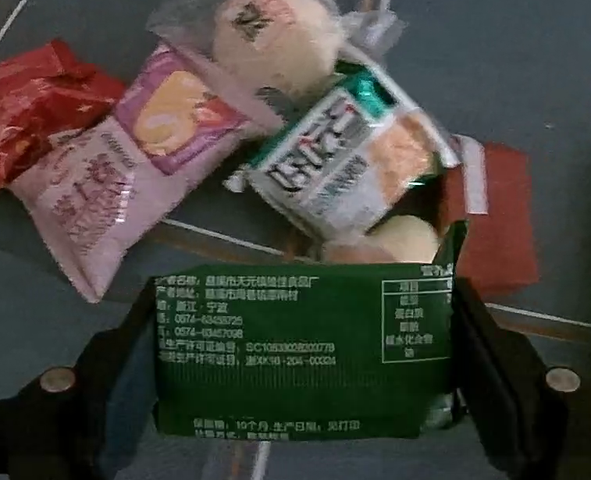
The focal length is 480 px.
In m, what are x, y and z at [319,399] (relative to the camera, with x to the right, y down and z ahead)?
(0.005, 0.033, 0.095)

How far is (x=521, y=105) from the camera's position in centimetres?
22.3

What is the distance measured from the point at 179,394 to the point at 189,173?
0.099m

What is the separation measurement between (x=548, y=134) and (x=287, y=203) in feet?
0.486

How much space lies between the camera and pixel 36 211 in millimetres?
172

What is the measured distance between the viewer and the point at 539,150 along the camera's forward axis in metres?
0.219

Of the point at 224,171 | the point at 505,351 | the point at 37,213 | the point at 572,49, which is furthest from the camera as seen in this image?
the point at 572,49

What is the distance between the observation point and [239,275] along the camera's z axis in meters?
0.098

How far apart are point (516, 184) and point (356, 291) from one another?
0.414ft

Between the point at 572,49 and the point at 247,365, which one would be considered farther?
the point at 572,49

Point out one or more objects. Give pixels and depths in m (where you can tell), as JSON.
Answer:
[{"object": "green-white cracker pack", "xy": [347, 165], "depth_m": 0.168}, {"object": "dark green snack packet", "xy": [300, 349], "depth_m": 0.095}, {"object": "pink roll bag", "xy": [120, 185], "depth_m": 0.163}, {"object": "red bag", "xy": [15, 115], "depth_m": 0.164}, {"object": "clear bun pack", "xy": [265, 17]}, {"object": "red flat pack", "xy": [495, 212], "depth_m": 0.185}]

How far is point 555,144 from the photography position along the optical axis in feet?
0.722

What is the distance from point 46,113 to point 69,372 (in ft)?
0.426

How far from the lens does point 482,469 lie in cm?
18.4

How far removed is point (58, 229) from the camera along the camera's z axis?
0.169 meters

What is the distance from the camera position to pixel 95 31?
0.216 m

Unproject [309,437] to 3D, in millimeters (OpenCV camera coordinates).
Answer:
(3, 42, 95)
